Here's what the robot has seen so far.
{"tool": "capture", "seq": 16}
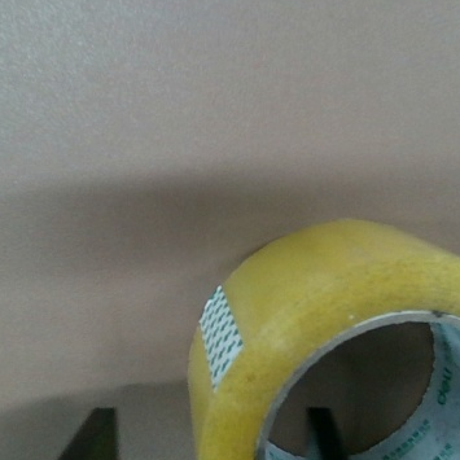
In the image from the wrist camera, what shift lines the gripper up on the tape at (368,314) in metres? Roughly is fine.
right by 0.04; up by 0.05
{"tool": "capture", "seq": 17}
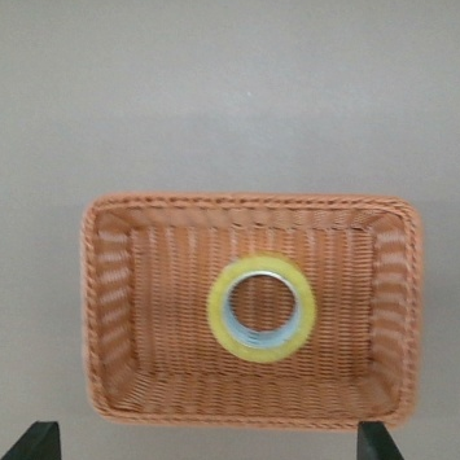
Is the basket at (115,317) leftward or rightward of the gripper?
left
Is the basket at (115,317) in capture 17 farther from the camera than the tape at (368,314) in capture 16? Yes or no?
yes
